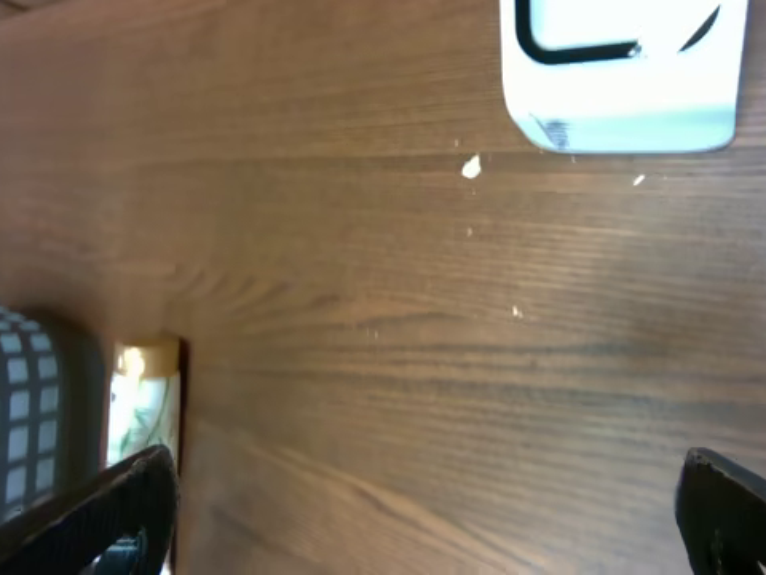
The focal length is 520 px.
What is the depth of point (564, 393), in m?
0.27
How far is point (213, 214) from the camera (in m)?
0.41
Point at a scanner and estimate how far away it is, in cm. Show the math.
Position in the image: (629, 72)
Edge pixels: (503, 76), (739, 76)
Size in pixels = 739 - 503 = 236 px
Physical size ~ 8.7 cm
Distance from the camera = focal length * physical size / size in pixels = 520 * 8.7 / 236 = 19.2 cm
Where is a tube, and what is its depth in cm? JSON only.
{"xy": [144, 406], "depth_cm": 38.8}
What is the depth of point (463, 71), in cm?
29.6
